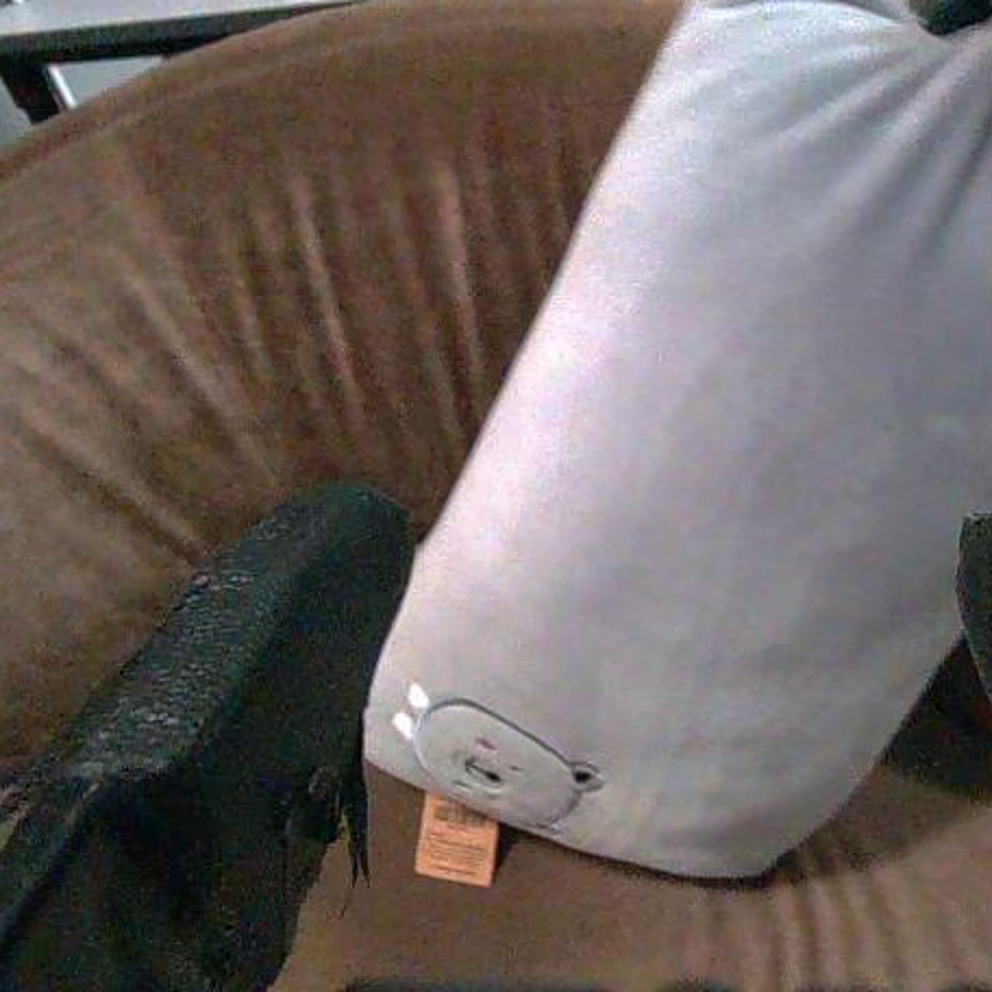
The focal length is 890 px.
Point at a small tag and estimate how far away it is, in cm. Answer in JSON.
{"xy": [455, 838], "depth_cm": 47.9}
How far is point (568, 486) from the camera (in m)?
0.392
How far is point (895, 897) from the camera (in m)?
0.436
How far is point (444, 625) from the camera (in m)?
0.438
